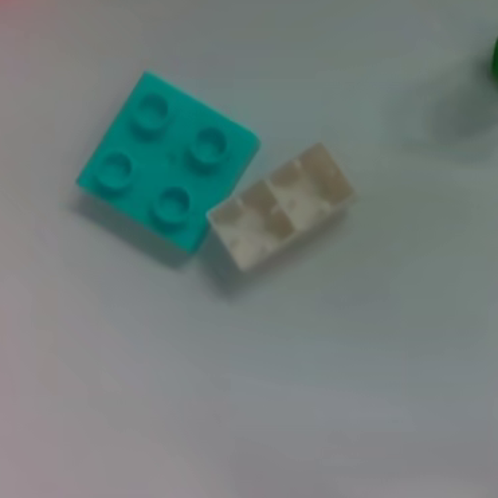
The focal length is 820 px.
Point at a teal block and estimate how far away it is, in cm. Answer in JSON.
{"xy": [165, 167], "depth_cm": 18.7}
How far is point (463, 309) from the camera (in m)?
0.19
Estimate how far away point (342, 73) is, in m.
0.20
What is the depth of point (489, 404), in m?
0.19
